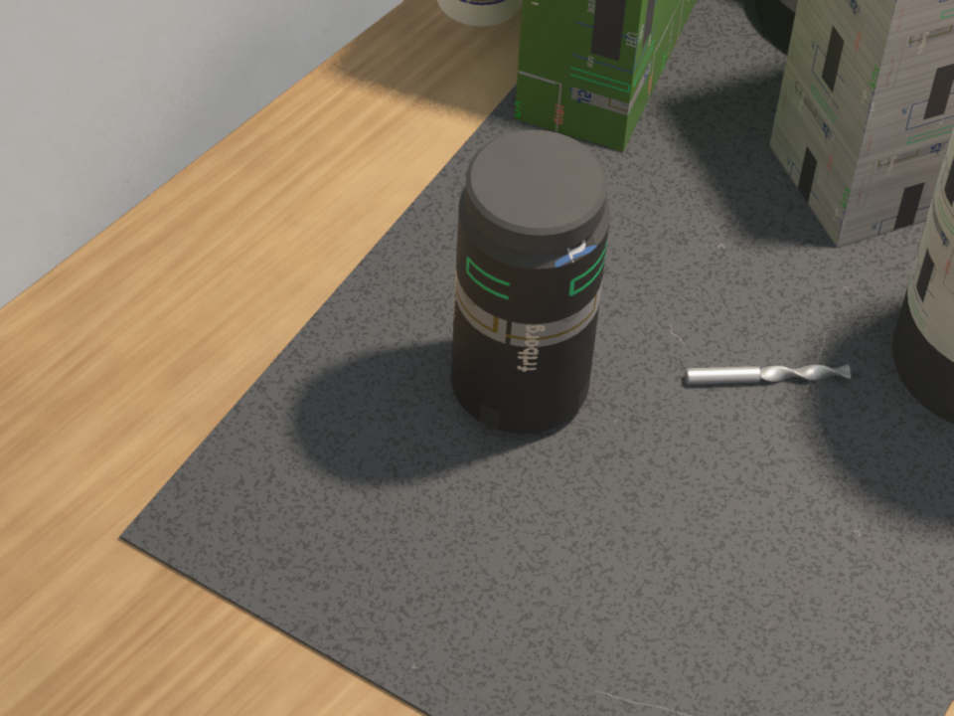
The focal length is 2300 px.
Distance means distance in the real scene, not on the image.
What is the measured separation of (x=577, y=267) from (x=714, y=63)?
278 mm

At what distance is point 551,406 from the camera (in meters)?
1.021

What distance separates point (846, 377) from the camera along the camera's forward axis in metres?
1.062

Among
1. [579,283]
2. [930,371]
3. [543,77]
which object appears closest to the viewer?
[579,283]

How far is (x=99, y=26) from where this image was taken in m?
2.366

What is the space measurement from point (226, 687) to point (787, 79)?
0.403 metres

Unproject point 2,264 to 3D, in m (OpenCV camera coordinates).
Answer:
(-0.446, -0.088, 2.166)

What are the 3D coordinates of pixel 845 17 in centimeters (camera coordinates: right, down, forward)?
(16.6, -15.3, 103.7)

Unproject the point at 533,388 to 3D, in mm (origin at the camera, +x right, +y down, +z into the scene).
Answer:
(25, 13, 1007)

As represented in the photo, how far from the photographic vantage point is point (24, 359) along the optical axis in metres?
1.059

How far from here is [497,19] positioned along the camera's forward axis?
1.203m

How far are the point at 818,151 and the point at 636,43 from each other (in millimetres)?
102

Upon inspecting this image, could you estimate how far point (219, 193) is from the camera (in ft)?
3.695

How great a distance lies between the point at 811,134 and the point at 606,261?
11.5cm

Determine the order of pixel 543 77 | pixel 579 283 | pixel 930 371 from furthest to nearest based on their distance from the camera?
1. pixel 543 77
2. pixel 930 371
3. pixel 579 283

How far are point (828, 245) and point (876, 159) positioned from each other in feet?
0.199

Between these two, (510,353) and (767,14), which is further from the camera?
(767,14)

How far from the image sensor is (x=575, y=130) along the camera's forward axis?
1.150 m

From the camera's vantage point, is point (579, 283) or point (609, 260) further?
point (609, 260)

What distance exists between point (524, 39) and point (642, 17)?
6.4cm

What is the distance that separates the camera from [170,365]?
1060mm

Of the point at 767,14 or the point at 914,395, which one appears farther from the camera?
the point at 767,14

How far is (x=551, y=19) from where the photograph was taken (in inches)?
43.26
